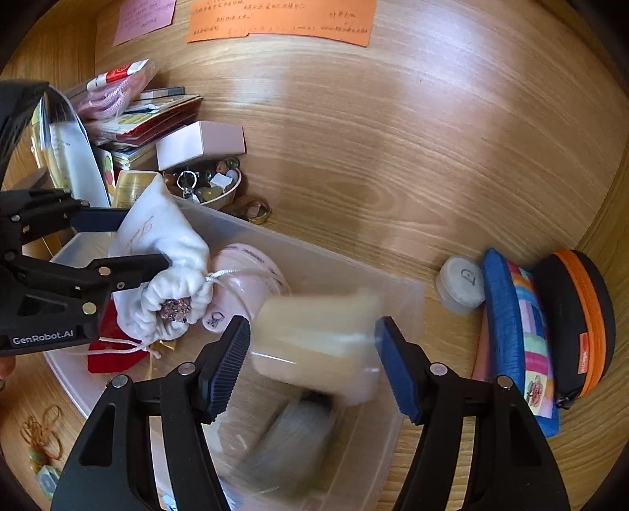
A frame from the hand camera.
Let me know the depth of the white jar @ (460,283). It's 22.1 cm away.
the bin @ (409,298) further than 6 cm from cam Yes.
For the log: distance between the pink round case @ (244,275) and the bin @ (409,298)? ~10.4 cm
Is it the green jar @ (295,436) or pixel (309,119) that's closer to the camera? The green jar @ (295,436) is nearer the lens.
Tell me how much more distant pixel (467,262) is than the pink round case @ (244,275). About 9.5 cm further away.
How far back from the lens is pixel (222,393)? Pixel (222,393) sits about 7.2 cm away.
What's the depth to pixel (335,70)? Its depth is about 16.9 cm.
What is the depth value of pixel (287,463)? I'd estimate 12.0 cm.
